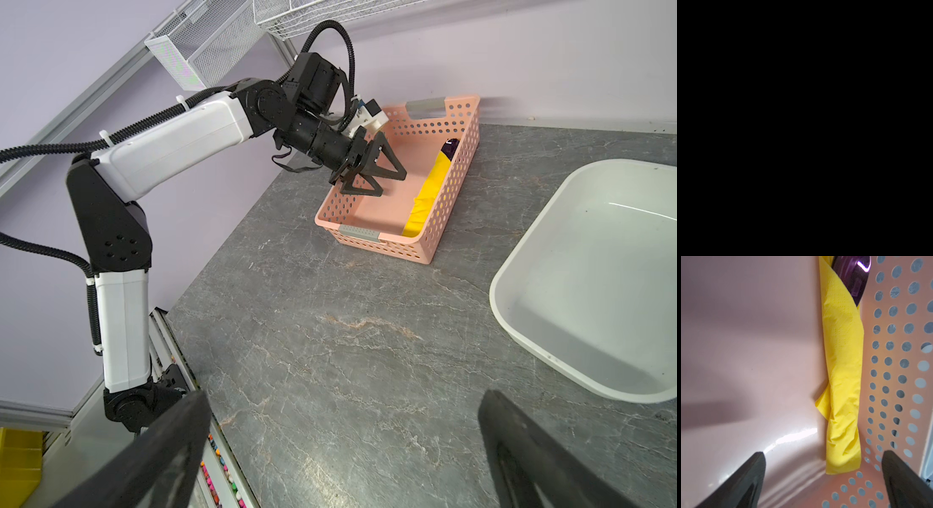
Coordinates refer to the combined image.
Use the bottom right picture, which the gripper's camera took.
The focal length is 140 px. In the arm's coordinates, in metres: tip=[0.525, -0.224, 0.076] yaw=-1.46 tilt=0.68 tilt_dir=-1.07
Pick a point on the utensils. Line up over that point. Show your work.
Utensils: at (853, 275)
Where the gripper would land: (788, 428)
Gap right in the image ≈ 0.052 m
Gap up in the image ≈ 0.123 m
Image right, in the arm's axes = (cos(yaw), sin(yaw)) = (cos(-1.46), sin(-1.46)) = (0.111, -0.994)
Image up, in the arm's axes = (-sin(yaw), cos(yaw)) = (0.994, 0.111)
Move = gap right × image right + gap up × image up = 0.052 × (0.111, -0.994) + 0.123 × (0.994, 0.111) = (0.128, -0.038) m
Target = tip + move = (0.525, -0.224) + (0.128, -0.038) = (0.653, -0.262) m
Distance to move = √(0.128² + (-0.038)²) = 0.134 m
Lined up to begin with (within 0.02 m)? 0.134 ≥ 0.02, so no
